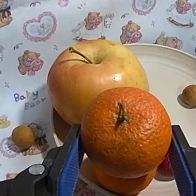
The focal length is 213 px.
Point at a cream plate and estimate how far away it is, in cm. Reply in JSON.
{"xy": [169, 65], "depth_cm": 26.9}
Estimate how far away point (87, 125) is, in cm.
10.2
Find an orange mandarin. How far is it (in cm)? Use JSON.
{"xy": [125, 131], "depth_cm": 9.5}
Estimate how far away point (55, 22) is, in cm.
21.0
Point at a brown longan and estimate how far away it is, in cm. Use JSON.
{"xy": [192, 95], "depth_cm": 22.0}
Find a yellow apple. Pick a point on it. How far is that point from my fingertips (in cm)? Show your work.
Where the fingertips would meet: pixel (123, 129), depth ≈ 13.1 cm
Yellow apple: pixel (95, 79), depth ≈ 15.6 cm
Forward = object depth - fingertip depth = 15.6 - 13.1 = 2.5 cm
Right of the fingertips ≈ -2.0 cm
Down from the fingertips ≈ -3.1 cm
Straight-line distance = √(forward² + right² + down²) = √(2.5² + (-2.0)² + (-3.1)²) = 4.5 cm
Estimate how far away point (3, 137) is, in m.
0.193
